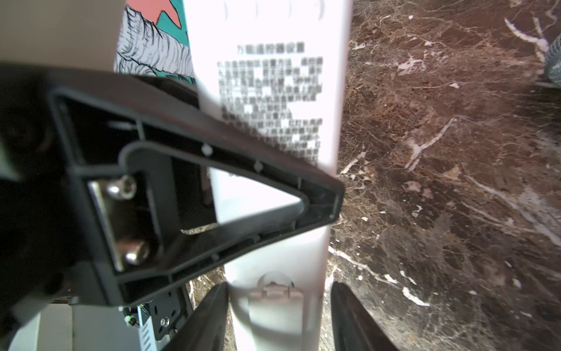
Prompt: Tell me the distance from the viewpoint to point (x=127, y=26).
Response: 41.8 cm

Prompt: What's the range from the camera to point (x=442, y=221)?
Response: 19.0 cm

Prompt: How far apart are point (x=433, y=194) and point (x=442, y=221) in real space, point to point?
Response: 2.6 cm

